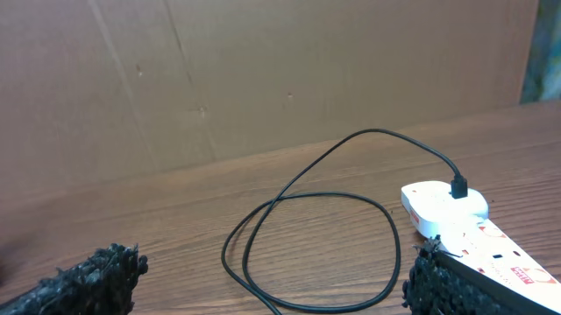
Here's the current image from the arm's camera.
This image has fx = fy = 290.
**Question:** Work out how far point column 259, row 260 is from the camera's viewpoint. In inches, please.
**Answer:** Roughly 13.9 in from the viewpoint.

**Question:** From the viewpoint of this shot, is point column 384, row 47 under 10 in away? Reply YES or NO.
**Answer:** NO

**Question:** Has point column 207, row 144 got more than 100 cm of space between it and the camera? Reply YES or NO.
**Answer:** NO

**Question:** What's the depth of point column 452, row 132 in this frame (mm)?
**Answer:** About 548 mm.

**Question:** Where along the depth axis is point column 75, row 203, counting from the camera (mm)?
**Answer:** Estimated at 613 mm.

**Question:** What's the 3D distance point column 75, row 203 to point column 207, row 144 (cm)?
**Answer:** My estimate is 30.9 cm.

